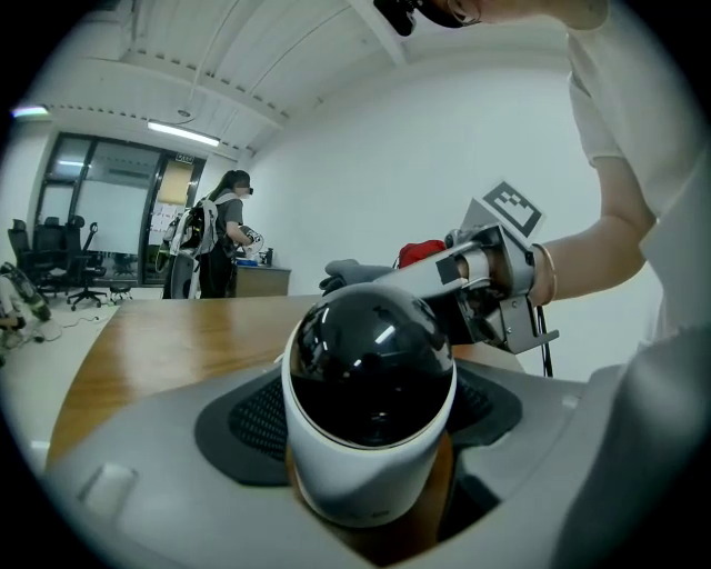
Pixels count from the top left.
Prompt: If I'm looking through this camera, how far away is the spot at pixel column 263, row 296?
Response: around 1.29 m

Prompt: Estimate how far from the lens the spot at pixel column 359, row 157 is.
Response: around 1.10 m

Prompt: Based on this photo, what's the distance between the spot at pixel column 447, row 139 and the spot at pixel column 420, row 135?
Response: around 0.18 m

